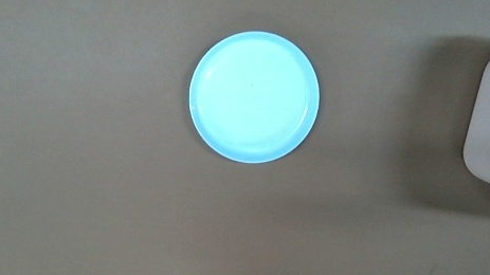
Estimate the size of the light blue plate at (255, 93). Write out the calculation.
Real size ~ 18.5 cm
Edges: (254, 32), (254, 162)
Apparent size = 162 - 32 = 130 px
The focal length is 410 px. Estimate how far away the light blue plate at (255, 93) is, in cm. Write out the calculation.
Distance = focal length * real size / apparent size = 410 * 18.5 / 130 = 58.3 cm
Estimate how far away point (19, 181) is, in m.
0.635
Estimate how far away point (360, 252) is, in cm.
64.7
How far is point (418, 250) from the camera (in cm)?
64.5
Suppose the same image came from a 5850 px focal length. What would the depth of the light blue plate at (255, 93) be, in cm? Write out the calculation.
Distance = focal length * real size / apparent size = 5850 * 18.5 / 130 = 832.5 cm
